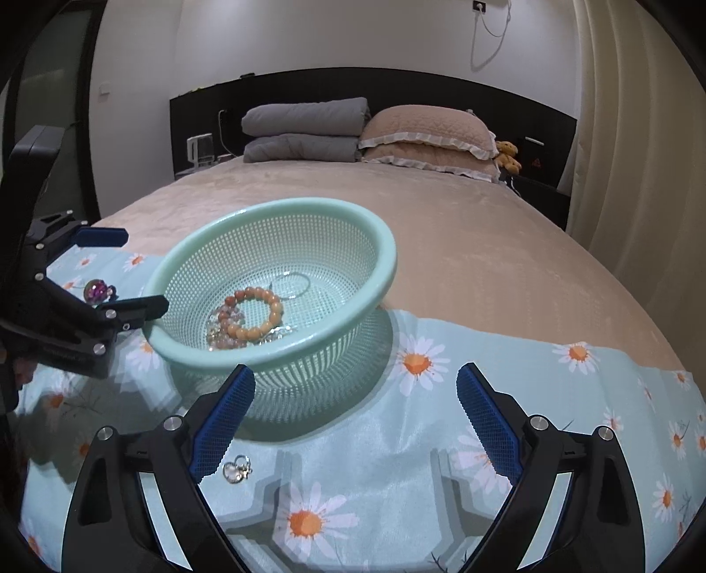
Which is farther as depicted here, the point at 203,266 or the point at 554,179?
the point at 554,179

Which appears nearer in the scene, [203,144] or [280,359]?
[280,359]

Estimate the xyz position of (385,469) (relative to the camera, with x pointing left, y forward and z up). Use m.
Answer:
(-0.021, 0.142, -0.110)

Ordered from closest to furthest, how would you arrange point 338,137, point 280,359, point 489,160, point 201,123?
point 280,359
point 489,160
point 338,137
point 201,123

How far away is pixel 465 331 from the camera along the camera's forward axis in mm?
239

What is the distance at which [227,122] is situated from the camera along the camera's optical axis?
60.06 inches

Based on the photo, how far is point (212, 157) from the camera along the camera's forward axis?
1.499 meters

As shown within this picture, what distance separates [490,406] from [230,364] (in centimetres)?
11.3

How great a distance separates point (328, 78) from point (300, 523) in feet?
6.170

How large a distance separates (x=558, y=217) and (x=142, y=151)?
114.17 inches

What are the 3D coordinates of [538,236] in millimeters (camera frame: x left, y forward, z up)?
(-433, 514, 132)

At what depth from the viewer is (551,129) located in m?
1.144

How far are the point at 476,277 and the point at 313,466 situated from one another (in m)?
0.293

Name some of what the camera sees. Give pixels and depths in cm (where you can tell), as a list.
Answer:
- bead (98, 291)
- small charm (237, 469): 13.5 cm

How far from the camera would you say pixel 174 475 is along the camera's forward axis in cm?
4.6

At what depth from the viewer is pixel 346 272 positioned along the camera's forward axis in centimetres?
27.8

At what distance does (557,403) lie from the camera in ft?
0.537

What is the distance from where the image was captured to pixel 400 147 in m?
1.158
